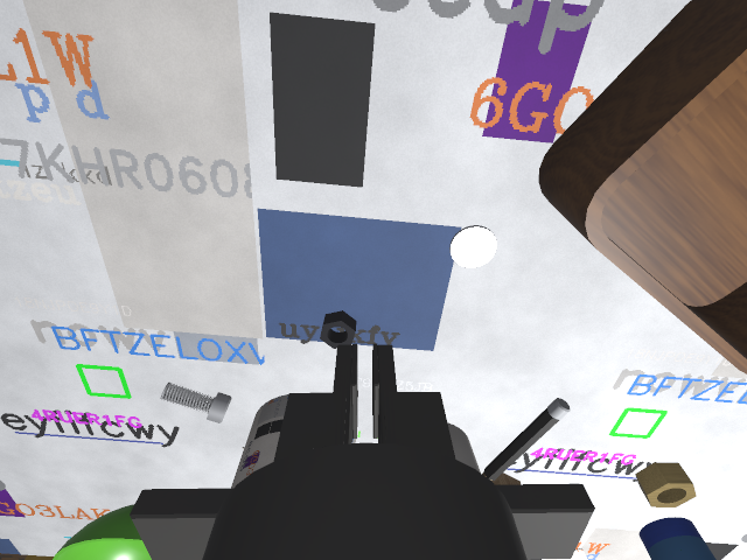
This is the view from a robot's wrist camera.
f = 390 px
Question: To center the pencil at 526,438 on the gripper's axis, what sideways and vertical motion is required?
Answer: 11.3 cm right, 14.8 cm down

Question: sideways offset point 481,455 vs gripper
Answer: 8.8 cm right

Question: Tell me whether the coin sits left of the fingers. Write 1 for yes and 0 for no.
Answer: 0

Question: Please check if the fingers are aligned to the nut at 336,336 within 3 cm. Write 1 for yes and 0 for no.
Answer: 0

